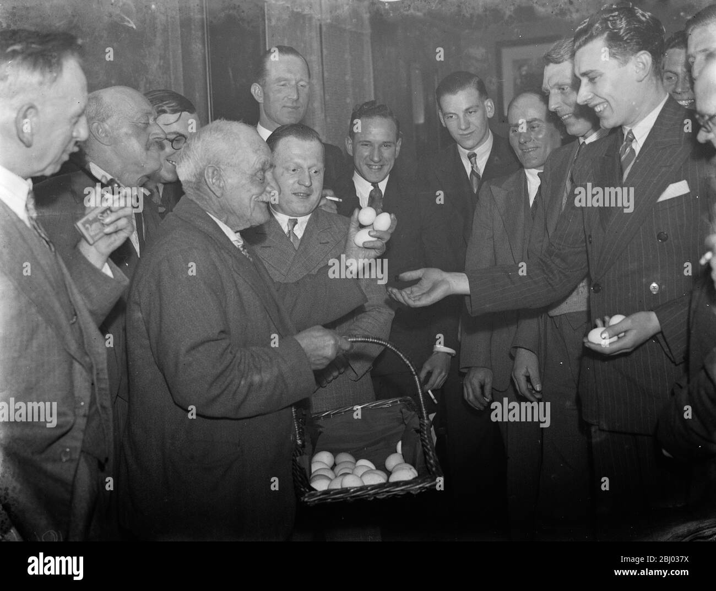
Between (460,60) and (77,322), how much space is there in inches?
77.9

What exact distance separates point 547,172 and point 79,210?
1.95 m

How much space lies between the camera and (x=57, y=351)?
2246 mm

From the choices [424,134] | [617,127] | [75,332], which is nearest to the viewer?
[75,332]

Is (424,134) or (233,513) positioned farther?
(424,134)

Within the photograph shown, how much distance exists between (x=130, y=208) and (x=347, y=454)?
4.10ft

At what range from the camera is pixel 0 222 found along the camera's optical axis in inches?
86.9

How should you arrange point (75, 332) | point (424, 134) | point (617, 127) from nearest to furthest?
point (75, 332) → point (617, 127) → point (424, 134)

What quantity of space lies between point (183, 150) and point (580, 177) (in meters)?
1.62

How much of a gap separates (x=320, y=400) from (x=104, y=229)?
1197mm

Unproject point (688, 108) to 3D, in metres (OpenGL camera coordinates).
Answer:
(1.27, 0.72, -2.64)

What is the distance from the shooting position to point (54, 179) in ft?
8.27

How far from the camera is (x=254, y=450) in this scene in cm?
249

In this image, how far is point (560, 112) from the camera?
3.00 m

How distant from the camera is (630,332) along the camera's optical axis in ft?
8.64

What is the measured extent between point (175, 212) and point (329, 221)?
0.80 metres

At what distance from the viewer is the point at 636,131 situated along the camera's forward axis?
2.71 m

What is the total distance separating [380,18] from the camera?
10.0ft

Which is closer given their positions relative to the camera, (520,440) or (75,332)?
(75,332)

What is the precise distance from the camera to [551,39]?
2930mm

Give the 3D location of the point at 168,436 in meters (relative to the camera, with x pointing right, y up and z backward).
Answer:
(-0.68, -0.50, -2.45)

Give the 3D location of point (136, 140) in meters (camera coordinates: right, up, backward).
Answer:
(-0.90, 0.63, -2.80)
